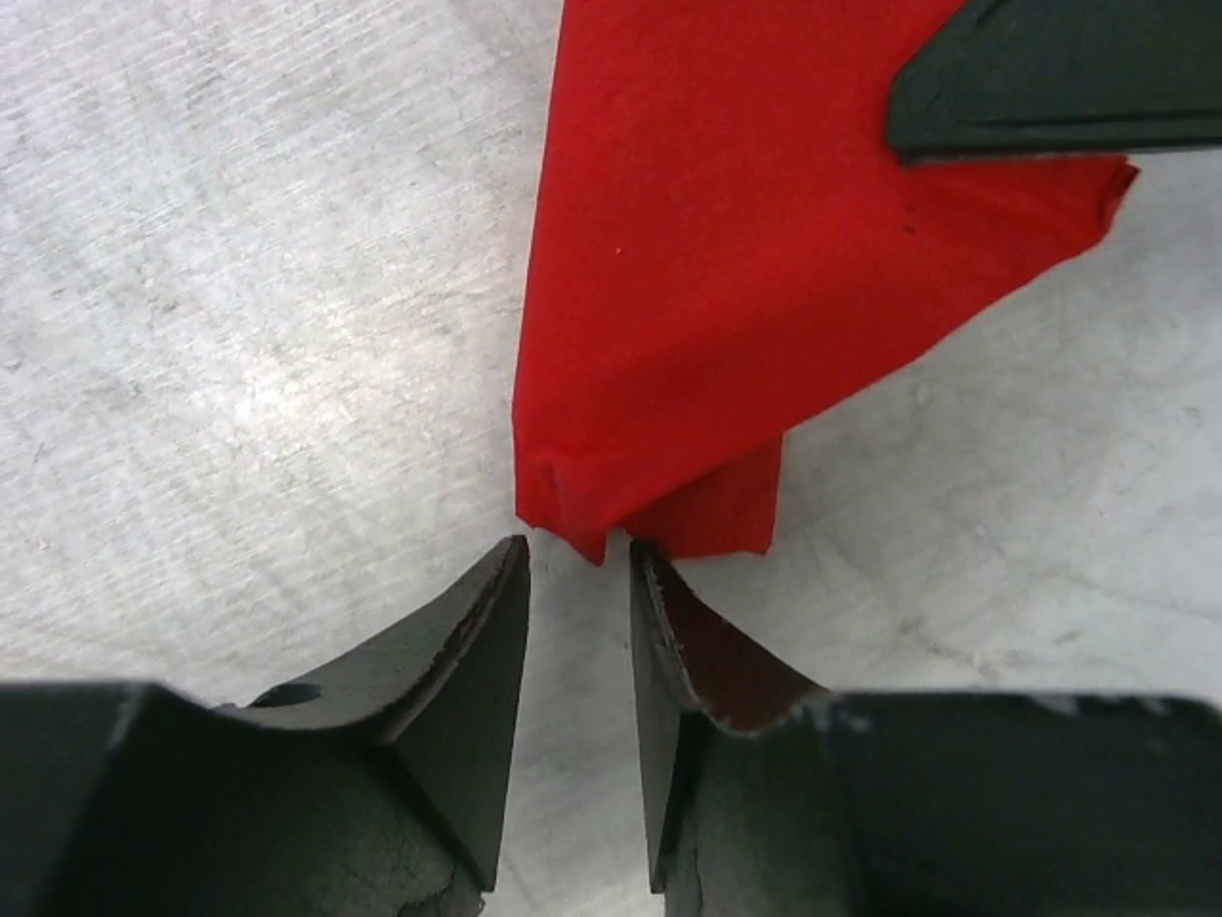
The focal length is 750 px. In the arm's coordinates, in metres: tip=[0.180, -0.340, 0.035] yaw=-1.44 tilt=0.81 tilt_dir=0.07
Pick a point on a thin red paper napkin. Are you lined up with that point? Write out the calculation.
Thin red paper napkin: at (739, 258)
Spot straight below the gripper: (581, 546)
Gap right in the picture ≈ 0.029 m
Gap up in the picture ≈ 0.056 m
Picture right, in the arm's axes = (cos(yaw), sin(yaw)) = (cos(-1.44), sin(-1.44)) = (0.130, -0.991)
Picture up, in the arm's axes = (-sin(yaw), cos(yaw)) = (0.991, 0.130)
Move = gap right × picture right + gap up × picture up = 0.029 × (0.130, -0.991) + 0.056 × (0.991, 0.130) = (0.059, -0.021) m
Goal = tip + move = (0.180, -0.340) + (0.059, -0.021) = (0.239, -0.361) m
Length of the move = √(0.059² + (-0.021)²) = 0.063 m
Lined up (within 0.02 m)? 0.063 ≥ 0.02, so no
